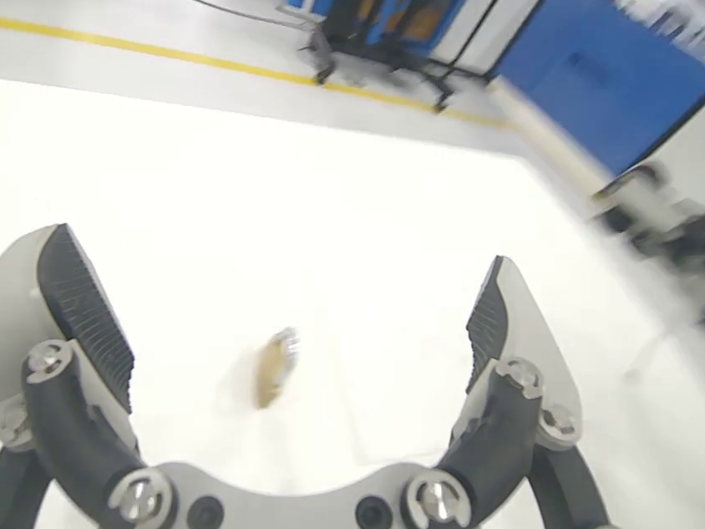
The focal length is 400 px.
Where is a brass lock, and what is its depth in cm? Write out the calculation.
Pixel: (274, 367)
Edges: (252, 403), (293, 328)
Apparent size = √((293 − 252)² + (403 − 328)²) = 85 px
Real size ≈ 6.3 cm
Depth = focal length × real size / apparent size = 400 × 6.3 / 85 = 29.6 cm
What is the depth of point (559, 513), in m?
0.071
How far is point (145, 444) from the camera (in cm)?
24.8
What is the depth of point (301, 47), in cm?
263.5
